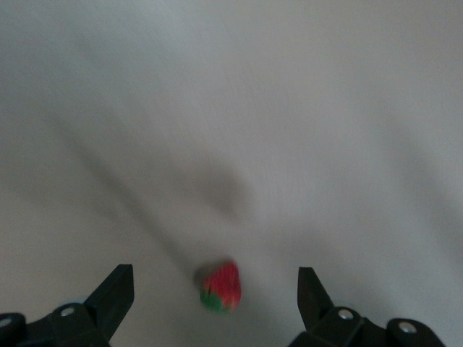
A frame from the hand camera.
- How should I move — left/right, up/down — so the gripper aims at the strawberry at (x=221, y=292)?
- right 0 mm, then down 30 mm
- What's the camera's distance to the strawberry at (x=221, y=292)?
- 213 mm
